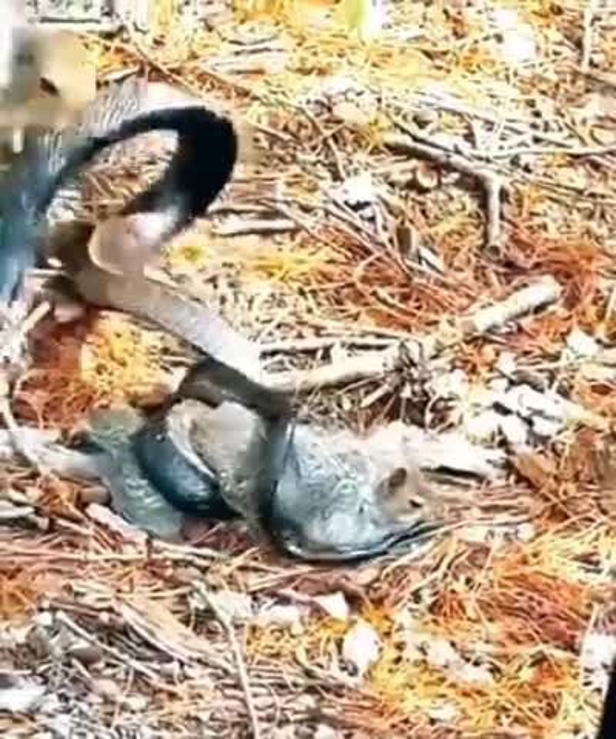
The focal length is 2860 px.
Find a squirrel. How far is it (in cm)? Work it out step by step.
Pixel: (264, 471)
Edges: (91, 422), (436, 518)
Size in pixels = √((436 - 91)² + (518 - 422)²) = 358 px
True size ≈ 24.0 cm
Distance = focal length × true size / size in pixels = 2860 × 24.0 / 358 = 191.7 cm
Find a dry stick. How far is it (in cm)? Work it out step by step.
Pixel: (430, 341)
Edges: (279, 387), (559, 291)
Size in pixels = √((559 - 279)² + (387 - 291)²) = 296 px
True size ≈ 19.9 cm
Distance = focal length × true size / size in pixels = 2860 × 19.9 / 296 = 192.3 cm
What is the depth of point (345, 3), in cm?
191.3
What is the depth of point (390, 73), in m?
1.92
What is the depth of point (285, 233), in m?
1.92
